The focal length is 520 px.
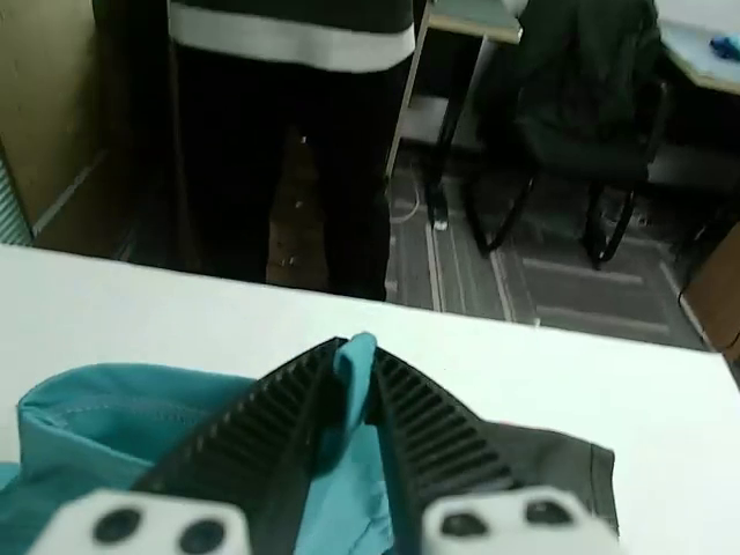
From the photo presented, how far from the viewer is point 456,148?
2.071m

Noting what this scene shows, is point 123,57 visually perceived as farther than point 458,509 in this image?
Yes

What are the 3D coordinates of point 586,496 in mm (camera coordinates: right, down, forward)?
(153, 162, 389)

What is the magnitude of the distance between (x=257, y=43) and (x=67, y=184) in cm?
99.2

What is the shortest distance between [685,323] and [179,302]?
1.714 metres

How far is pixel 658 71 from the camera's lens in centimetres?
168.7

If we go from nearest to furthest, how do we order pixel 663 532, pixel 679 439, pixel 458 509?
pixel 458 509 → pixel 663 532 → pixel 679 439

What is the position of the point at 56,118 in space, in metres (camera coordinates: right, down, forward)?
(-0.875, -0.429, 1.406)

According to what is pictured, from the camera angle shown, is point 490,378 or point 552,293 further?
point 552,293

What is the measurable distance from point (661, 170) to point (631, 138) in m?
0.315

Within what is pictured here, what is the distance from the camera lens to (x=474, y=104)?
195.9 cm

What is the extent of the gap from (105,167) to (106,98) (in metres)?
0.227

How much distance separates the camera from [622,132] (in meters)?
1.778

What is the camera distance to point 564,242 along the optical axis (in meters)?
1.962

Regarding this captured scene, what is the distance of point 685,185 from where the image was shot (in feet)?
6.668

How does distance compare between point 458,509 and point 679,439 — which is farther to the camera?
point 679,439

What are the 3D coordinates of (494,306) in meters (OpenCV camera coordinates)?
(0.356, 0.092, 1.642)

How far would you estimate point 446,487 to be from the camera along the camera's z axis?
0.276 feet

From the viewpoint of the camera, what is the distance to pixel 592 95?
1708 mm

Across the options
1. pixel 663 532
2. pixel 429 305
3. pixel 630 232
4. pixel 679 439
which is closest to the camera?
pixel 663 532

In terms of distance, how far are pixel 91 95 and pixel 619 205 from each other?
6.304 feet

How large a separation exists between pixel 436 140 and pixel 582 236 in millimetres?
677

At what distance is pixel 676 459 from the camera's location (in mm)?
487
